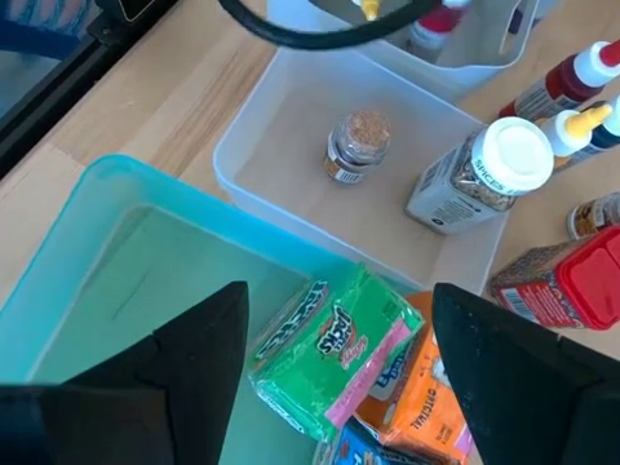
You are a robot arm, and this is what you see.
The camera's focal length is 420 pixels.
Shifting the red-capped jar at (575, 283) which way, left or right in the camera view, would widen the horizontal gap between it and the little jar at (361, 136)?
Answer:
right
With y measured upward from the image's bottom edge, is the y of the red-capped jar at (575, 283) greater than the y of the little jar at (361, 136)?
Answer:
no
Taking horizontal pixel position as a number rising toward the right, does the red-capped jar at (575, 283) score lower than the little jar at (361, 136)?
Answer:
no
